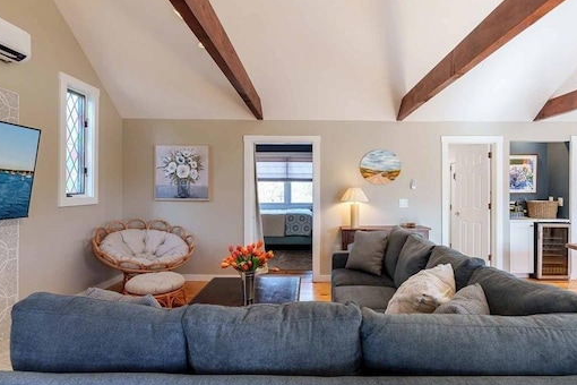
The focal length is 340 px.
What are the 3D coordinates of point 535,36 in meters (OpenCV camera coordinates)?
(2.59, -1.63, 3.44)

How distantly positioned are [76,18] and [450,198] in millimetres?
5340

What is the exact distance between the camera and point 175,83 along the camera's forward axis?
4315 millimetres

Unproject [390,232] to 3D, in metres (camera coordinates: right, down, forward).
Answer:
(1.03, 0.40, 3.38)

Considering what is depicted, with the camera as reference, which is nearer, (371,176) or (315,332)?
(315,332)

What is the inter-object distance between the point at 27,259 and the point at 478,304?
3.71 metres

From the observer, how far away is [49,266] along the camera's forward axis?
358cm

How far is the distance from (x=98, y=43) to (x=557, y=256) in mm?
6329

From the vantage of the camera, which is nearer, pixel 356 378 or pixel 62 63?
pixel 356 378

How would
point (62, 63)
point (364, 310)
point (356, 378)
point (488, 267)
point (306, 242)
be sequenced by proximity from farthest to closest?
point (306, 242) > point (62, 63) > point (488, 267) > point (364, 310) > point (356, 378)

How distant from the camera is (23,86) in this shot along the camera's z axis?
3.19 meters

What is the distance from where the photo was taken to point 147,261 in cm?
387

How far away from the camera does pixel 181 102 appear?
460 centimetres

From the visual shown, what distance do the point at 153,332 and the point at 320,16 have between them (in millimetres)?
3116

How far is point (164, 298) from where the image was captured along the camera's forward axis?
130 inches

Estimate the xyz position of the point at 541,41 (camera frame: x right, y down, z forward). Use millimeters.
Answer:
(2698, -1608, 3499)

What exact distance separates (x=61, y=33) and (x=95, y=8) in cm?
47

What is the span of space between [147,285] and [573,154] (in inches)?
218

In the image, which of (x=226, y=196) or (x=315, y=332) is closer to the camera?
(x=315, y=332)

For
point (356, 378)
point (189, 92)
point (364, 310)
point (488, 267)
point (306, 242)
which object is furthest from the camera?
point (306, 242)

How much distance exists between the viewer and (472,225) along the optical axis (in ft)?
16.0

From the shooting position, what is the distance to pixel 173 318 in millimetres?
1083

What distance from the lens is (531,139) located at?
180 inches
